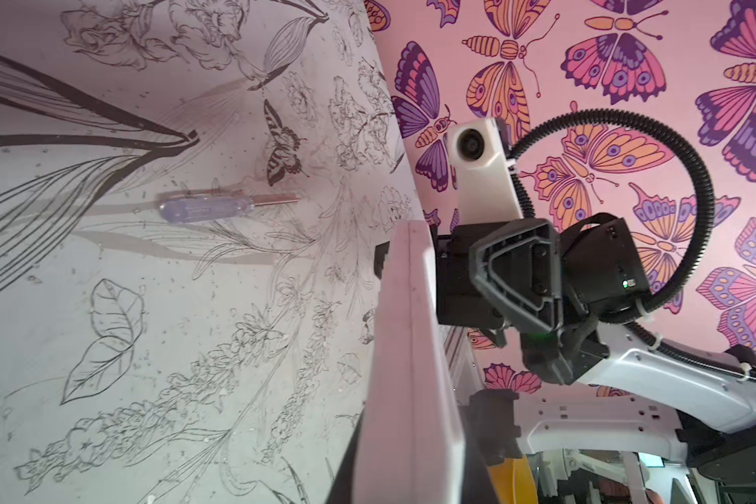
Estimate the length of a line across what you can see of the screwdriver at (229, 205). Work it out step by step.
True size: about 13.2 cm
Edges: (160, 212), (298, 200)
Size in the image = sqrt((298 - 160)^2 + (212 - 200)^2) = 139 px
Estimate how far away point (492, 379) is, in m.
0.86
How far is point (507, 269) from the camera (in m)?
0.21
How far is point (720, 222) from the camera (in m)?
0.60
